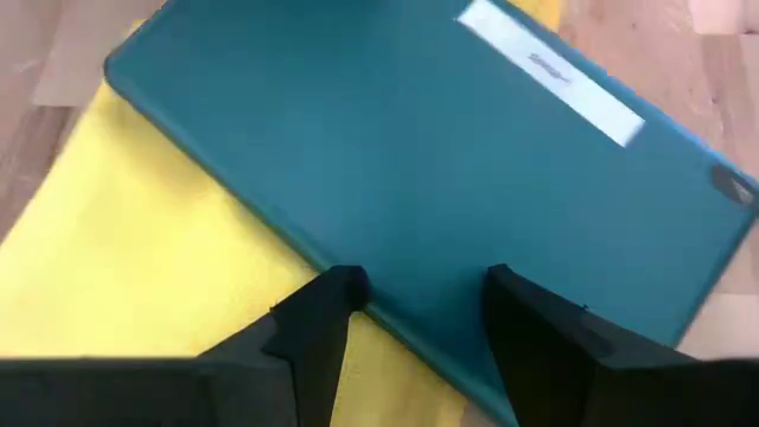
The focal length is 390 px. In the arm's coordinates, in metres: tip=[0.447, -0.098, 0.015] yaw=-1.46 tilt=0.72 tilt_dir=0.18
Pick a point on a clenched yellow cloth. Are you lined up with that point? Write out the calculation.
Clenched yellow cloth: at (146, 267)
Spot straight below the gripper: (417, 284)
Error right in the picture ≈ -0.087 m
Error up in the picture ≈ 0.008 m
Picture right, in the arm's axes = (cos(yaw), sin(yaw)) = (cos(-1.46), sin(-1.46)) = (0.111, -0.994)
Picture up, in the arm's axes = (-sin(yaw), cos(yaw)) = (0.994, 0.111)
Move = error right × picture right + error up × picture up = -0.087 × (0.111, -0.994) + 0.008 × (0.994, 0.111) = (-0.002, 0.087) m
Goal = tip + move = (0.447, -0.098) + (-0.002, 0.087) = (0.445, -0.011) m
Distance to move = √((-0.002)² + 0.087²) = 0.087 m
Lined up (within 0.02 m)? 0.087 ≥ 0.02, so no
